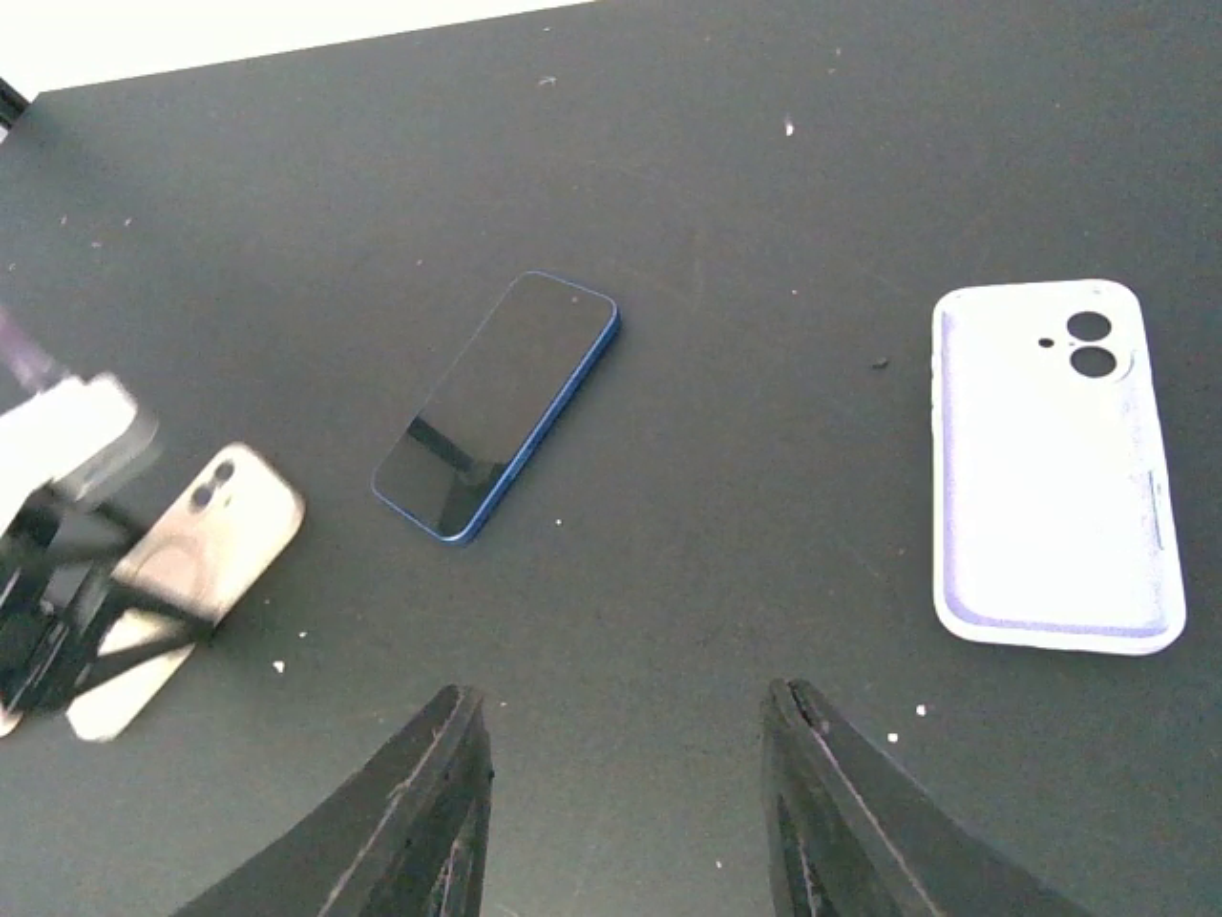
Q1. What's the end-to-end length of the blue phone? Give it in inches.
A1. 5.8 inches

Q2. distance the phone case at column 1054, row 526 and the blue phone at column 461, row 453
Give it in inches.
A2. 10.2 inches

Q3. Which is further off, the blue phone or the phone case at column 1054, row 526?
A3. the blue phone

